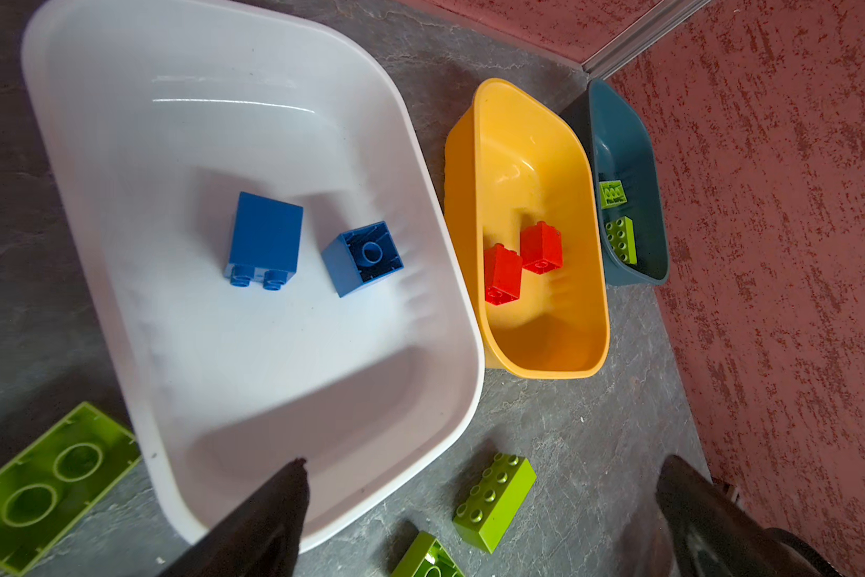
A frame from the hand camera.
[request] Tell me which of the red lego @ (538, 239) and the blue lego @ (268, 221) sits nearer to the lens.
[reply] The blue lego.
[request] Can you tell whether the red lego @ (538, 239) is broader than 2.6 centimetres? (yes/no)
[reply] Yes.
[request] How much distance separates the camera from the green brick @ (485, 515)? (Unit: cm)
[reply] Approximately 25.2 centimetres.
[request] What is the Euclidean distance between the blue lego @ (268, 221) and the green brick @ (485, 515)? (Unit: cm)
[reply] Approximately 23.0 centimetres.
